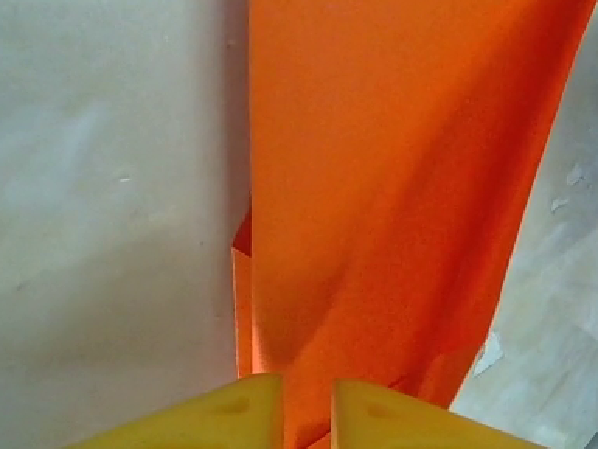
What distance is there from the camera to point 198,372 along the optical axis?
0.099 m

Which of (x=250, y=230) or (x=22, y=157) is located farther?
(x=250, y=230)

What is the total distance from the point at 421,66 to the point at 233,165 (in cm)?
4.3

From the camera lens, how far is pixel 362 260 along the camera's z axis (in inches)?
4.57

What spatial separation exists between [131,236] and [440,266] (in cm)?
7.7

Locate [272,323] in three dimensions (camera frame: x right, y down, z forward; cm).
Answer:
(-0.4, 1.7, 10.4)

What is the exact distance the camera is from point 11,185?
0.228 feet

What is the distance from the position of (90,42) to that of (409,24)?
57mm

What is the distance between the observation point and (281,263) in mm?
102

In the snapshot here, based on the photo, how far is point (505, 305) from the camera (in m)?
0.171

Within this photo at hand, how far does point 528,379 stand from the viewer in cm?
20.1

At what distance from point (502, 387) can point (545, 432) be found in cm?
5.8

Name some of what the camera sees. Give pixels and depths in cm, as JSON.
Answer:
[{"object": "paper", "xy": [407, 86], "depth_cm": 10.9}]

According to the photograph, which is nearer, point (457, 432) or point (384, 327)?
point (457, 432)

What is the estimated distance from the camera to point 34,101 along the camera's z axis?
0.068 meters

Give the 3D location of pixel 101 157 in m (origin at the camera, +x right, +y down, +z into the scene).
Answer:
(-0.025, -0.008, 0.076)

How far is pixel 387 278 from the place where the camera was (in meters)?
0.123
